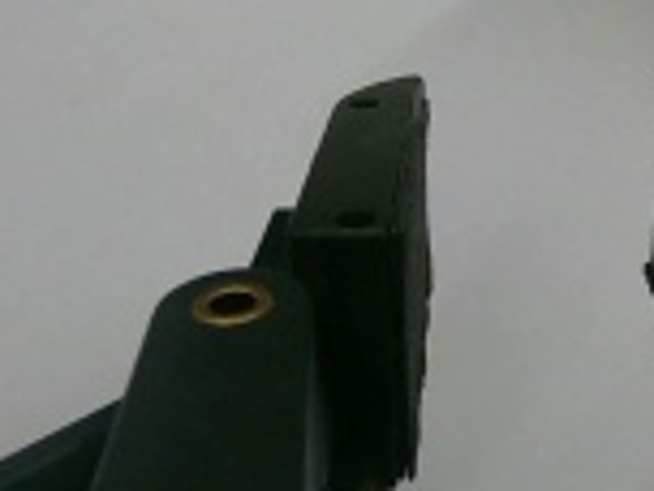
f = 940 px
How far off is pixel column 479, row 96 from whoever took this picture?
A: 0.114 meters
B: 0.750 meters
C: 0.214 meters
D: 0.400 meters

C

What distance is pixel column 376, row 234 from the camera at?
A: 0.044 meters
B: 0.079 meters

B

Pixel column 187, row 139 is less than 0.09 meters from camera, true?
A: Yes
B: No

B

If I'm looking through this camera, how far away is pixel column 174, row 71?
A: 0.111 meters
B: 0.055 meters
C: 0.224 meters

C

